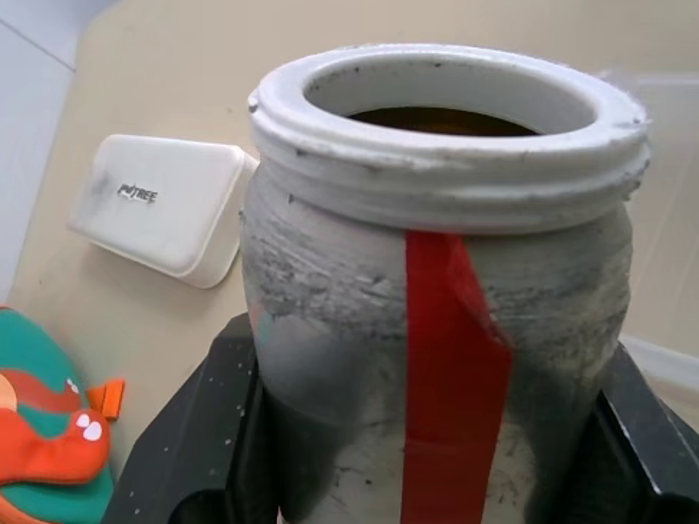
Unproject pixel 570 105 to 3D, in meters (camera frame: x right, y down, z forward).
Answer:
(0.025, -0.018, 0.065)

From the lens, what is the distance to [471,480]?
6.1 centimetres

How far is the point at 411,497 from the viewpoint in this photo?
6.2 cm

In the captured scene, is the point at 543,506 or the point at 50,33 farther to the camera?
the point at 50,33

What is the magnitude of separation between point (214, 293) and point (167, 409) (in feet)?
0.938

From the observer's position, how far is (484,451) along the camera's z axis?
0.195 ft

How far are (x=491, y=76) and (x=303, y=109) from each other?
0.081ft

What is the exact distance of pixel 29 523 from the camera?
260 millimetres

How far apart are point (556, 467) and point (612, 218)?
30mm

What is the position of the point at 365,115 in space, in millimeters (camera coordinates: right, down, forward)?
(2, -18, 70)

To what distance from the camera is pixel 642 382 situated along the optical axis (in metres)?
0.068

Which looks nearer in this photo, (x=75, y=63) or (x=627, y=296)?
(x=627, y=296)

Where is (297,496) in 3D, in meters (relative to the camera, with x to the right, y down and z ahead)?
(-0.006, 0.029, 0.070)

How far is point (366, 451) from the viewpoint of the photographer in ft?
0.198

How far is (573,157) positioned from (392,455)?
0.115ft

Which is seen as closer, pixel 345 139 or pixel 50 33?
pixel 345 139

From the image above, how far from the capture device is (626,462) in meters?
0.059

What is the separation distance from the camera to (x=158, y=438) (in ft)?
0.203

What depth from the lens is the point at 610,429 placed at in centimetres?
6.3

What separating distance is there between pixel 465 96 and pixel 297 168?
0.086 ft
